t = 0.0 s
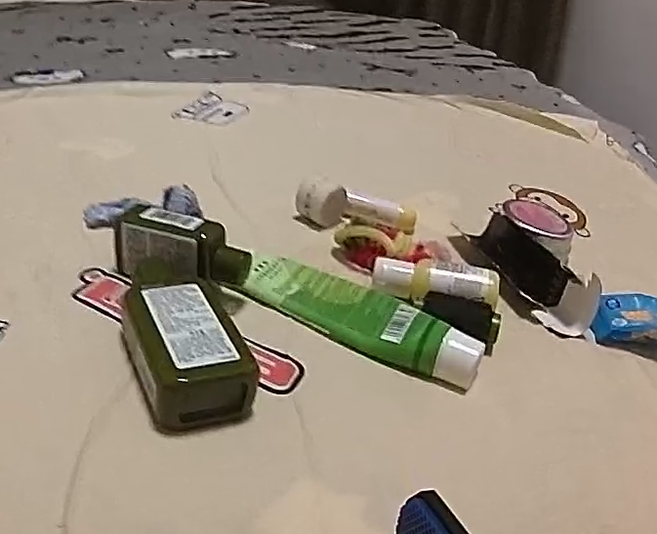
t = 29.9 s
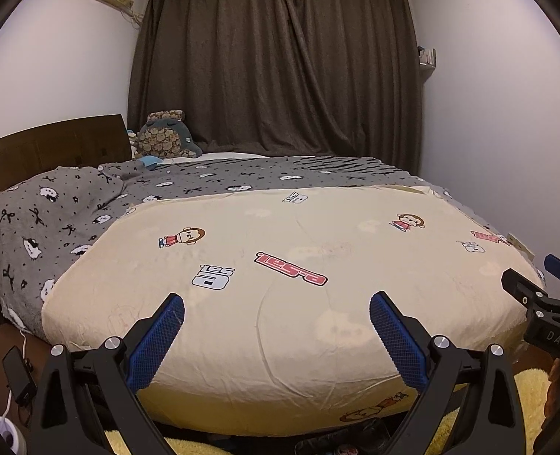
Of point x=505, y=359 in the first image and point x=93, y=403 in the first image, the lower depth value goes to point x=93, y=403 in the first image.
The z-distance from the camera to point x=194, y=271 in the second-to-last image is 0.331 meters.
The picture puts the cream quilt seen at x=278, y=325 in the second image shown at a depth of 0.289 meters.
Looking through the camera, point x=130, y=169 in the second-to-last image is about 0.483 meters away.
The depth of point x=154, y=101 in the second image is 1.543 meters.
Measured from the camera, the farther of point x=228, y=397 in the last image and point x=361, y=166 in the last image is point x=361, y=166 in the last image.
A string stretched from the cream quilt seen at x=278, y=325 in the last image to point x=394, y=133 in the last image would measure 1.935 meters.
